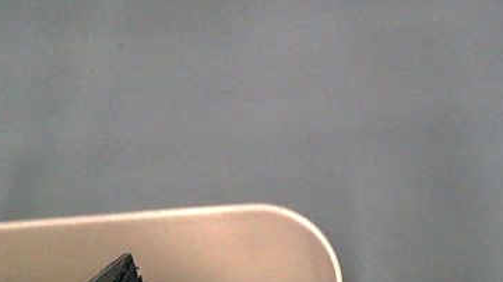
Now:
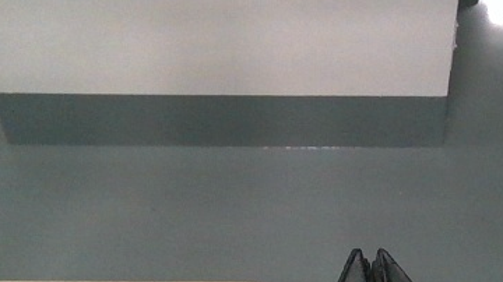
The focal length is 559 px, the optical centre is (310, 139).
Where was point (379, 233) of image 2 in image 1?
[417, 54]
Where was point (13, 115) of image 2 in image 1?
out of view
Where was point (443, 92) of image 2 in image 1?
out of view
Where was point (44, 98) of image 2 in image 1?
out of view
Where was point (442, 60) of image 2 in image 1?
out of view
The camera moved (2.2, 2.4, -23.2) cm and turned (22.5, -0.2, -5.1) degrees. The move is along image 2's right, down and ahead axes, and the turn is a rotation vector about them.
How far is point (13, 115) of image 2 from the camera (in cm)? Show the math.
In image 1: out of view, so can't triangulate
Depth ≈ 112.1 cm
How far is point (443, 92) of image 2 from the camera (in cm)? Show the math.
In image 1: out of view, so can't triangulate
Depth ≈ 105.1 cm
